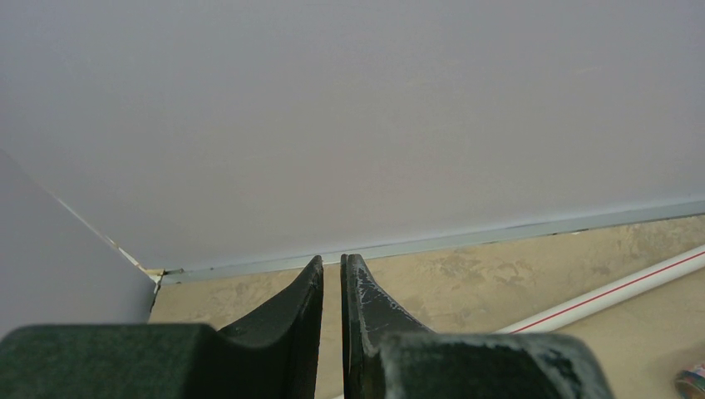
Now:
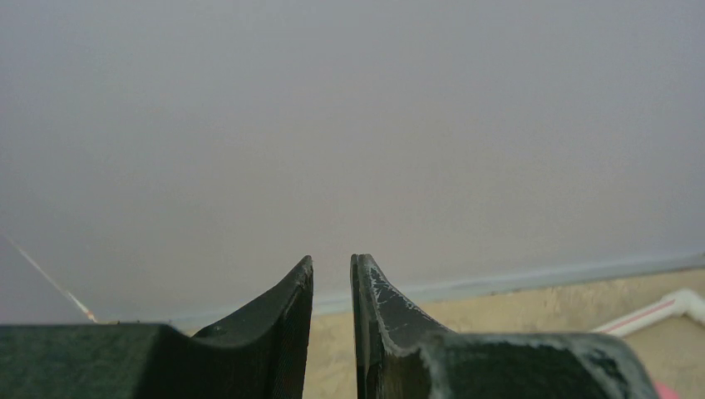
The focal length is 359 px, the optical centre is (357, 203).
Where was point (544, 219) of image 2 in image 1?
[623, 142]
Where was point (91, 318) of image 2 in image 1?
[139, 269]
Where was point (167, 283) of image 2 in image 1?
[202, 230]
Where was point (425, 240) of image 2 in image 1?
[477, 174]
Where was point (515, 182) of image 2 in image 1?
[590, 96]
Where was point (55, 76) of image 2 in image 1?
out of view
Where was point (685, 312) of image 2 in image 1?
out of view
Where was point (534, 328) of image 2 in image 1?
[605, 271]
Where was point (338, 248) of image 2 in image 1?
[378, 186]
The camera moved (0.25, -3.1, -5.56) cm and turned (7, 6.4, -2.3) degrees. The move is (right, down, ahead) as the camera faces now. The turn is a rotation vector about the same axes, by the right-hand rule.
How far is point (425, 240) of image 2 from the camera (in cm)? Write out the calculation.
In image 1: (477, 174)
Lens distortion: small
Without the rotation = (477, 174) rotated by (-7, -6.4, 2.3) degrees = (434, 222)
Parallax in y = 222 - 240 = -18 px
Pixels from centre = 222 - 203 = 19 px
Depth = (focal length * move down - pixels from centre * move ahead) / parallax = (359 * (-3.1) - 19 * (-5.56)) / (-18) = (-1112.9 - (-105.64)) / (-18) = -1007.26 / (-18) = 56.0 cm
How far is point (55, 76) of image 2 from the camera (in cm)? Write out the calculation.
In image 1: out of view, so can't triangulate
Depth by eye ≈ 34.8 cm
